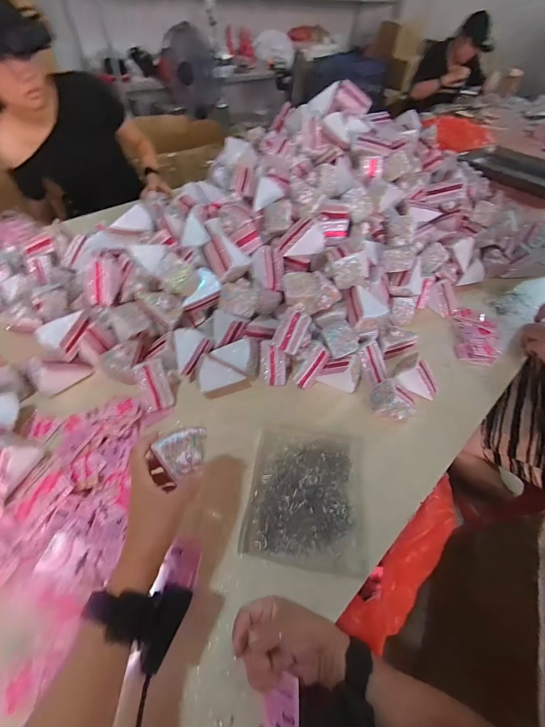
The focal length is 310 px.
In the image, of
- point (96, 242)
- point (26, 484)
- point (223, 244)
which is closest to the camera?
point (26, 484)

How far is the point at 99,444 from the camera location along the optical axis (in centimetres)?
51.5

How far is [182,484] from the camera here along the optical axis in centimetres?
37.6

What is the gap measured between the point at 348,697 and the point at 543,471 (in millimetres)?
1017

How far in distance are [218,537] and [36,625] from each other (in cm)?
23.3

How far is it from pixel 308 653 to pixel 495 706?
47.41 inches

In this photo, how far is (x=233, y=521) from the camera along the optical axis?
18.89 inches

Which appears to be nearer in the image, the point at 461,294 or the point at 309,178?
the point at 309,178

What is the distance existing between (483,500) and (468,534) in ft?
0.433

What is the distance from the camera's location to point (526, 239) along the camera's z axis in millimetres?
1091

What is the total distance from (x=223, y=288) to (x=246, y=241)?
11.8 cm

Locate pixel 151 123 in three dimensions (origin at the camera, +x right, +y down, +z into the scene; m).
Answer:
(-0.828, -1.643, 2.126)

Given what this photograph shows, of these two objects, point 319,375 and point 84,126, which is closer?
point 319,375

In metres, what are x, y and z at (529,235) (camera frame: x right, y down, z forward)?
(0.889, -0.441, 1.073)

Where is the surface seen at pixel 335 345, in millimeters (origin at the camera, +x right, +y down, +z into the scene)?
(124, -35, 613)

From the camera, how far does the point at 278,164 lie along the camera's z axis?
2.426 ft

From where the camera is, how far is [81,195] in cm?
117.4

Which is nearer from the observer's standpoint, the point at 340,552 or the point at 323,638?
the point at 323,638

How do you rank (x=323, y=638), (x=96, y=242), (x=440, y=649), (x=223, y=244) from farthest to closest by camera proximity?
(x=440, y=649) → (x=96, y=242) → (x=223, y=244) → (x=323, y=638)

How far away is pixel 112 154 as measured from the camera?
113.2cm

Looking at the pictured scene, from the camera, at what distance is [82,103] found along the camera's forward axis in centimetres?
100.4

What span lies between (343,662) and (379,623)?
0.448ft

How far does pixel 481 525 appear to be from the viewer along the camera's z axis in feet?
3.489
